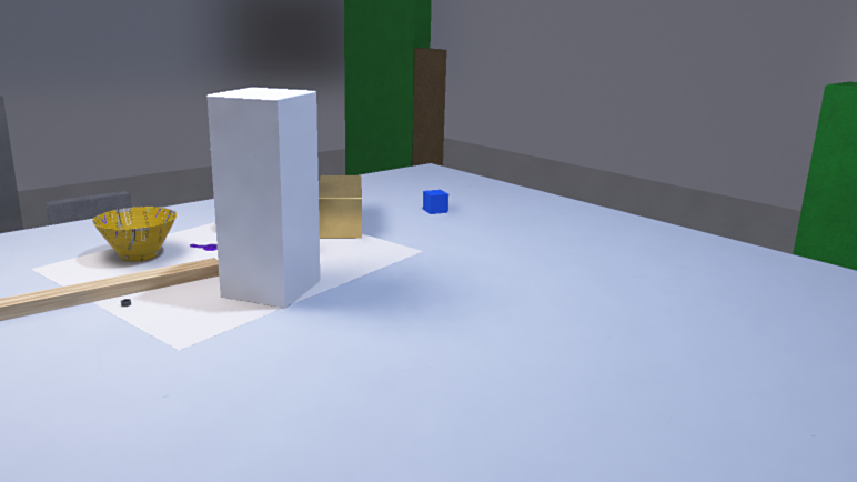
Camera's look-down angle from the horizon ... 19 deg
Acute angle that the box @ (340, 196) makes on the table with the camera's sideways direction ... 84 deg
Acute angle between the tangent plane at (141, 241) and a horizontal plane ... 61 deg
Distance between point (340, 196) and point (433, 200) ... 18 cm
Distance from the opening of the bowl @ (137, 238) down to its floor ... 4 cm
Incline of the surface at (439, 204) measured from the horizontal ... 90 deg
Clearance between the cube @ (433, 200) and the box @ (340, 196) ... 10 cm
